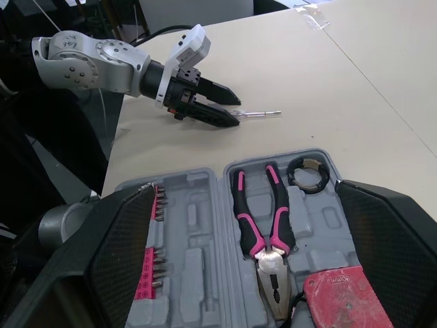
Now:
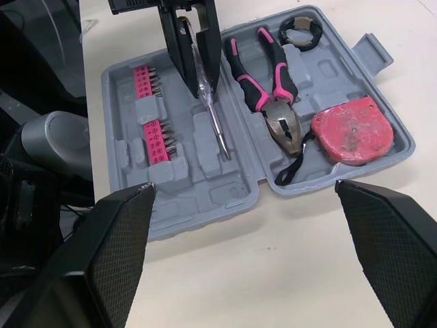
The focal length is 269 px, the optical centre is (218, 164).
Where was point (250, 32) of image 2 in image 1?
[259, 166]
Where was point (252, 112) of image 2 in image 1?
[245, 258]
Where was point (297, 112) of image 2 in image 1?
[291, 266]
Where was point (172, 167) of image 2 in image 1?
[152, 308]
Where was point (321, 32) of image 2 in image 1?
[328, 178]
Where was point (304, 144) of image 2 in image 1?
[294, 308]
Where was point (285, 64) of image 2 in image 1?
[287, 209]
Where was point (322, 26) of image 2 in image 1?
[329, 172]
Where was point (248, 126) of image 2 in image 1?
[237, 275]
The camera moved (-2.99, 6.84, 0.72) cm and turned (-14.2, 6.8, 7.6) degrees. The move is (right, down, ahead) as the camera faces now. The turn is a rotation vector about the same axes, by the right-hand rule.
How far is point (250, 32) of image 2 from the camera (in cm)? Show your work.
Match in image 1: (259, 166)
Lens distortion: small
With the camera's turn undone = (259, 166) rotated by (14.2, -6.8, -7.6) degrees = (223, 95)
Disparity in y = 95 - 32 = 63 px
Pixels from centre = 95 - 164 = -69 px
Depth = (focal length * move down - pixels from centre * move ahead) / disparity = (269 * 6.84 - (-69) * 0.72) / 63 = (1839.96 - (-49.68)) / 63 = 1889.64 / 63 = 30.0 cm
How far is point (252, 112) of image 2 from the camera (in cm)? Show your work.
Match in image 1: (245, 258)
Lens distortion: small
With the camera's turn undone = (245, 258) rotated by (14.2, -6.8, -7.6) degrees = (220, 186)
Disparity in y = 186 - 112 = 74 px
Pixels from centre = 186 - 164 = 22 px
Depth = (focal length * move down - pixels from centre * move ahead) / disparity = (269 * 6.84 - 22 * 0.72) / 74 = (1839.96 - 15.84) / 74 = 1824.12 / 74 = 24.7 cm
